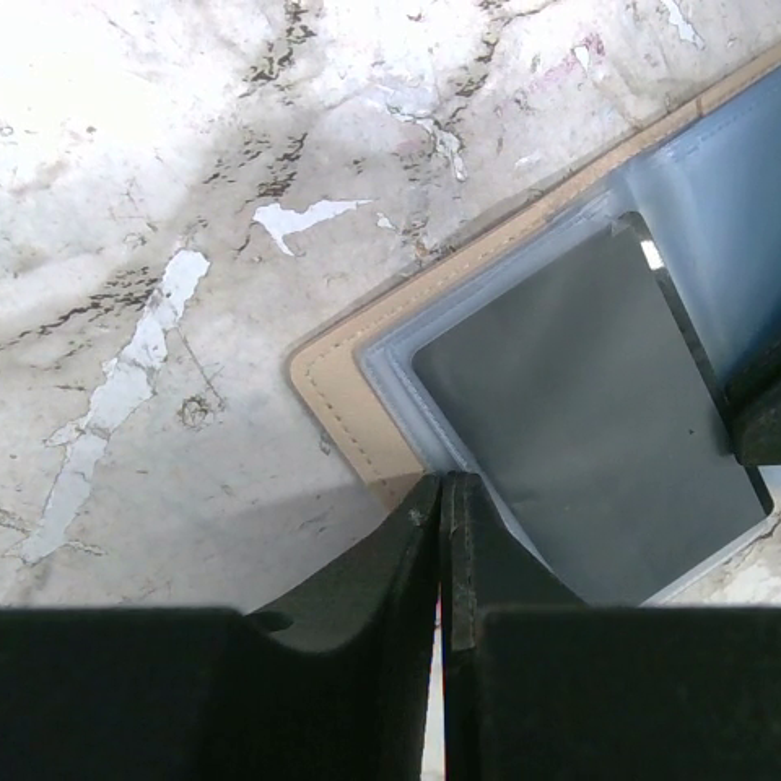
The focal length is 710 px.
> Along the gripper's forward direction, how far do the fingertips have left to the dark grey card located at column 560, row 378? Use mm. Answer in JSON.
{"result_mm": 17}
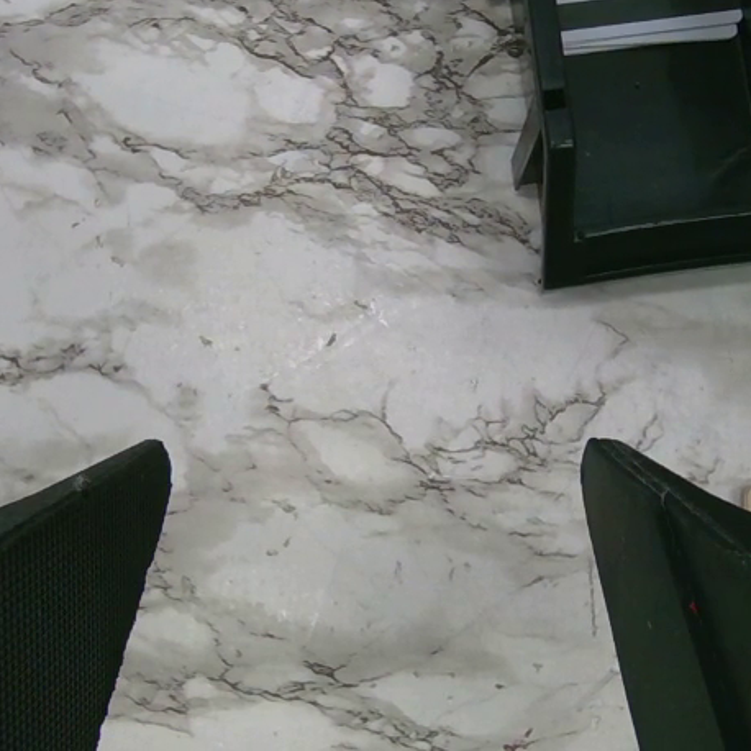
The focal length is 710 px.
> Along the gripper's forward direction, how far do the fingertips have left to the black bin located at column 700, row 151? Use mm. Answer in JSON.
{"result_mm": 190}
